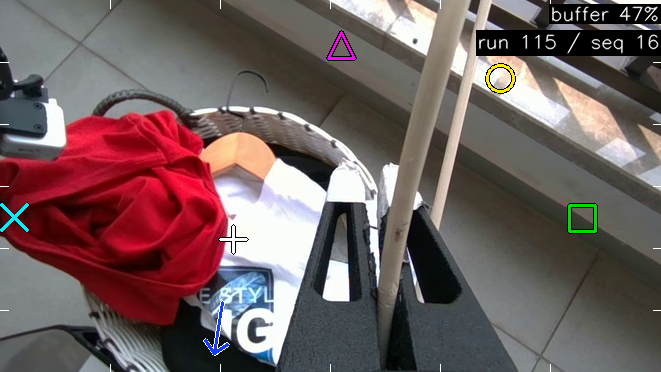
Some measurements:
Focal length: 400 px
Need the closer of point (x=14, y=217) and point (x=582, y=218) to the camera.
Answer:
point (x=14, y=217)
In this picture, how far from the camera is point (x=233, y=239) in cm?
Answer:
~46 centimeters
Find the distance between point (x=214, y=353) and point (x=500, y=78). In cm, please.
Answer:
~52 centimeters
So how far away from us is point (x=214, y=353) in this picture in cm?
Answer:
~46 centimeters
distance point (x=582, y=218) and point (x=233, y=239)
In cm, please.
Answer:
~61 centimeters
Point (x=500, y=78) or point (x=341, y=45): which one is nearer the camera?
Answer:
point (x=500, y=78)
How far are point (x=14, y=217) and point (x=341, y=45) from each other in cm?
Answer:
~54 centimeters
